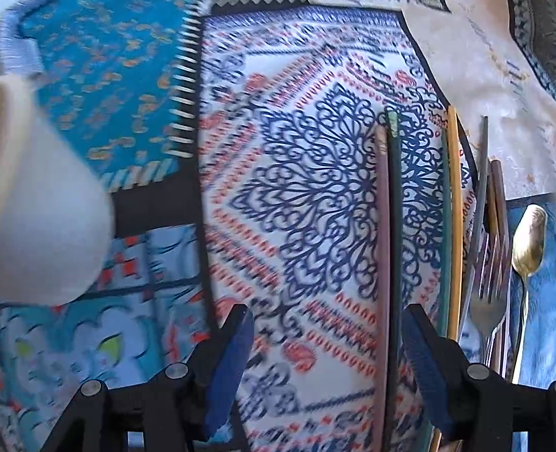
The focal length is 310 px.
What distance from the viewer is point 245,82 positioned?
18.6cm

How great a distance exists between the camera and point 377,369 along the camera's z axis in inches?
5.48

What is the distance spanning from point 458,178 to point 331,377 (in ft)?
0.438

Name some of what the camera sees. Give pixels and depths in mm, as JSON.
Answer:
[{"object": "patchwork cloth", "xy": [318, 190], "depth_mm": 165}, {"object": "utensils", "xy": [449, 236], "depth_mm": 151}]

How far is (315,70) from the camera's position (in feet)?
0.612

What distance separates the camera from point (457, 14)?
0.231 m

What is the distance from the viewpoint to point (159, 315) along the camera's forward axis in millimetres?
144

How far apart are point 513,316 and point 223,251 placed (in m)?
0.180

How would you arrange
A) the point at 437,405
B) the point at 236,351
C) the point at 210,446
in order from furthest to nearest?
the point at 210,446 > the point at 236,351 > the point at 437,405

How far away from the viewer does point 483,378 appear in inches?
2.38

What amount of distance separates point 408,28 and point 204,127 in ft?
0.638

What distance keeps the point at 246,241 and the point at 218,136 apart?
2.47 inches

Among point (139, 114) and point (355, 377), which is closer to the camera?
point (355, 377)

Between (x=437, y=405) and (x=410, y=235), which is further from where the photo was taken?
(x=410, y=235)

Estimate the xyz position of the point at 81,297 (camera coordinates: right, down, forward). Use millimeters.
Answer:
(-111, 38, 144)

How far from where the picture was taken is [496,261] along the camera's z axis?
0.500 ft

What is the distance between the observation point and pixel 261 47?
19.3 cm

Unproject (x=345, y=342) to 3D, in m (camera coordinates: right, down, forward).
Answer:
(0.032, 0.058, 0.143)
